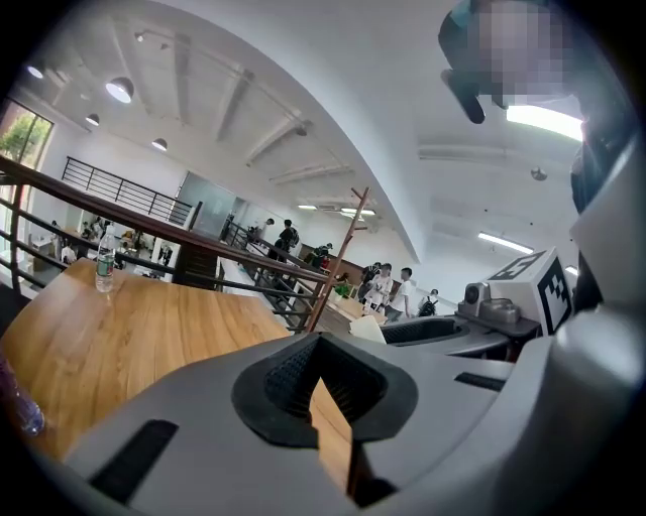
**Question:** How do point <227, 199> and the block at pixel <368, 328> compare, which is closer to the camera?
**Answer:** the block at pixel <368, 328>

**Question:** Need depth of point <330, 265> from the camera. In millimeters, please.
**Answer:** 5331 millimeters

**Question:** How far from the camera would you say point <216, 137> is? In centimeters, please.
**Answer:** 373.0 centimeters

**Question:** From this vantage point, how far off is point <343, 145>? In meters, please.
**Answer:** 1.114 meters

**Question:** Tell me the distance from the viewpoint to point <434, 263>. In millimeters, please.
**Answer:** 3585 millimeters

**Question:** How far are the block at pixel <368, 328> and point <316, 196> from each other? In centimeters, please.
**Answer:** 578.1 centimeters

